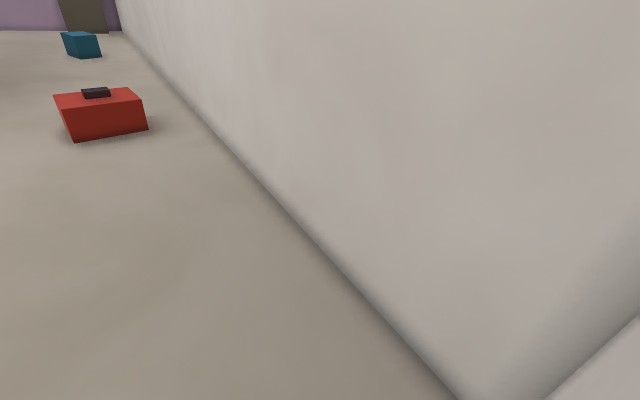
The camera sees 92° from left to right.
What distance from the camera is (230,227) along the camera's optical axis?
581 millimetres

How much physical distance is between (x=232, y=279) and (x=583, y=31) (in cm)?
47.4

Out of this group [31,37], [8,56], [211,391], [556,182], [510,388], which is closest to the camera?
[556,182]

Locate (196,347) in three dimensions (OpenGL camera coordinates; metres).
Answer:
(-0.155, -0.186, -0.390)

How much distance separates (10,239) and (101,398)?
14.08 inches

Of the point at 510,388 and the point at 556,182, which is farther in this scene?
the point at 510,388

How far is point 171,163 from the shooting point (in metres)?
0.754

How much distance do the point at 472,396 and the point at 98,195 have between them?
71.6cm

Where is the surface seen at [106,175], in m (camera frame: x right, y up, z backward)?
(-0.474, 0.054, -0.688)

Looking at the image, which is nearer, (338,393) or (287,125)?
(338,393)

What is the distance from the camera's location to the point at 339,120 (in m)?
0.413

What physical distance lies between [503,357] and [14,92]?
151.7 centimetres

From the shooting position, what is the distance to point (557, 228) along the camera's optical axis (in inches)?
9.08

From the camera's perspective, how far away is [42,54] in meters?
1.485

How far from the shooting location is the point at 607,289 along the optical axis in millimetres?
215

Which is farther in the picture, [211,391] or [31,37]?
[31,37]

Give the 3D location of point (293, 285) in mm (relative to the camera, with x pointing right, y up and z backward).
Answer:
(-41, -133, -482)

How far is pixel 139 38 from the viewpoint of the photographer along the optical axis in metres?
1.631

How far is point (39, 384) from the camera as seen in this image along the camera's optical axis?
1.121 feet

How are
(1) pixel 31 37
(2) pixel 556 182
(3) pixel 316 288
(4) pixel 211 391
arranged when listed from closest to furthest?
1. (2) pixel 556 182
2. (4) pixel 211 391
3. (3) pixel 316 288
4. (1) pixel 31 37

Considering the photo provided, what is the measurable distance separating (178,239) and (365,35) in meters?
0.439

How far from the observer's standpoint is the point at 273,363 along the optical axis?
382 mm

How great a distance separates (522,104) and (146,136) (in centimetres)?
90.1
